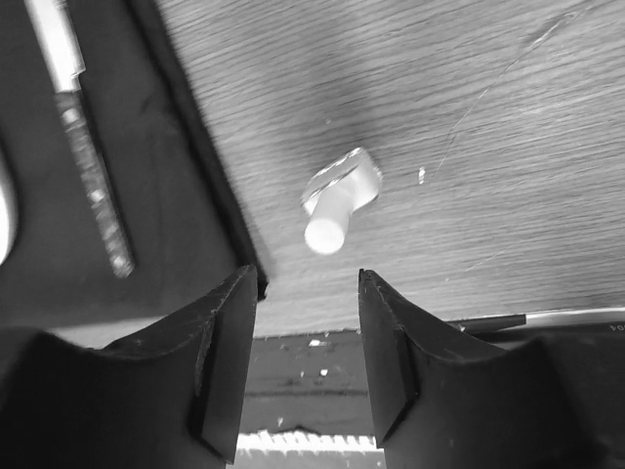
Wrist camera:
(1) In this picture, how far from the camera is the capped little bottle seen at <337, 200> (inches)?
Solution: 6.1
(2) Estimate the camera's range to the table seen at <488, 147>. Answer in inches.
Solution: 7.0
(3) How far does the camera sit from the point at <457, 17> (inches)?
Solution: 6.1
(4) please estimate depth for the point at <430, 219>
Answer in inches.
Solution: 7.9
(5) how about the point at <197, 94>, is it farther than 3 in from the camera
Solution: Yes.
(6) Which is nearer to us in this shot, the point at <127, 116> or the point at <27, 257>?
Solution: point at <127, 116>
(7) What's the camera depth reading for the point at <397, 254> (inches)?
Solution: 8.5
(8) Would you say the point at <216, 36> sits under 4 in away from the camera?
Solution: No.
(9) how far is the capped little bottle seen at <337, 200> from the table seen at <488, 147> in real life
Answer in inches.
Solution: 3.2
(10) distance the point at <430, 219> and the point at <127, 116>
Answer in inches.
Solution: 6.6
